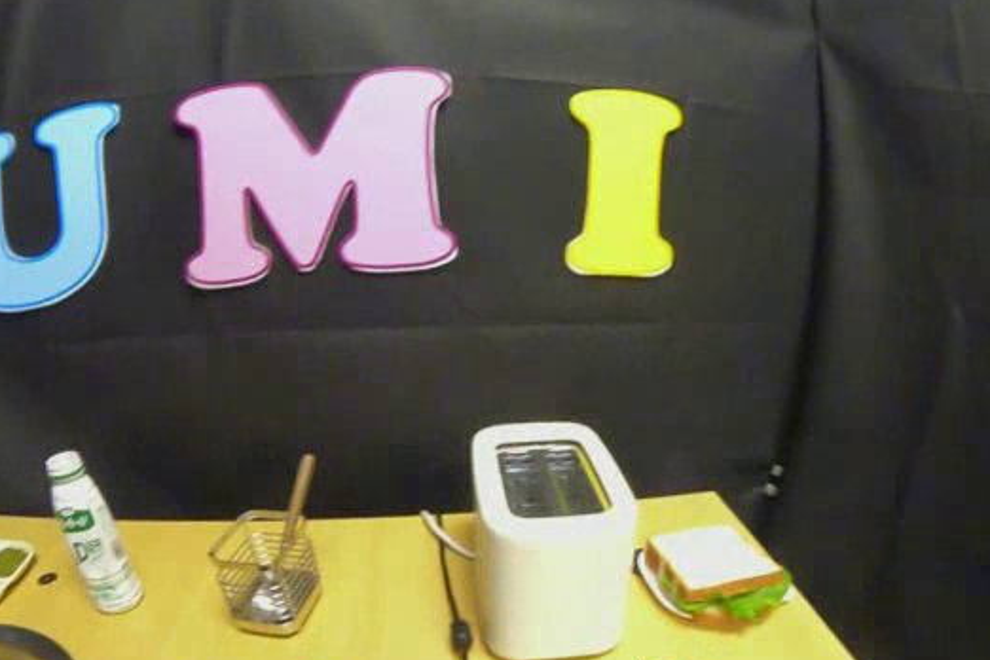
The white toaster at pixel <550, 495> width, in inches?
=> 4.8in
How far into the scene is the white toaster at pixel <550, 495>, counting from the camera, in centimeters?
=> 52.7cm
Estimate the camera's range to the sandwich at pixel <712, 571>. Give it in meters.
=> 0.531m
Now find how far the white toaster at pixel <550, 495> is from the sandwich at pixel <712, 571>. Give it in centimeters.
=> 18.2cm
